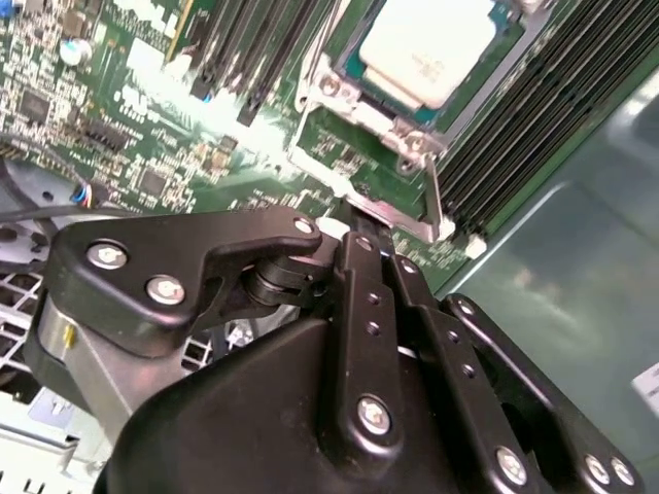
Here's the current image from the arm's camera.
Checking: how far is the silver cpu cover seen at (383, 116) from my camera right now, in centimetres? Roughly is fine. Around 18 cm
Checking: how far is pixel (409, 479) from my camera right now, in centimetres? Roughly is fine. Around 6 cm
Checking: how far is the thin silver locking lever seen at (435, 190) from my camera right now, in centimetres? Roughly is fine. Around 19 cm
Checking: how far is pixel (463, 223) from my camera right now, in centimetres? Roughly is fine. Around 20 cm
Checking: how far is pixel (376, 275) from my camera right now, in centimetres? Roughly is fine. Around 11 cm
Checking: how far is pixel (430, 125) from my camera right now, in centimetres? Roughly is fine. Around 18 cm
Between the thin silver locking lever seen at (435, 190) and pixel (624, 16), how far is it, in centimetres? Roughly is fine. Around 10 cm
